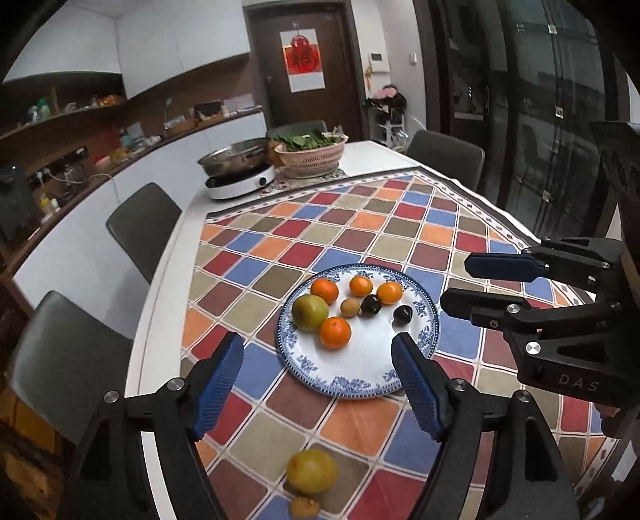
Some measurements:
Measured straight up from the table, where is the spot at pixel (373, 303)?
It's 2.4 centimetres up.

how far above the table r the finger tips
I'd estimate 16.4 centimetres.

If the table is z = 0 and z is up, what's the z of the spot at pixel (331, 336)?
Its height is 2.9 centimetres.

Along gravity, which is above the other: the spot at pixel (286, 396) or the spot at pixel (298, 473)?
The spot at pixel (298, 473) is higher.

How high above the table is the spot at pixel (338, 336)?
It's 2.8 centimetres up.

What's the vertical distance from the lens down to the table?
It's 27.5 centimetres up.

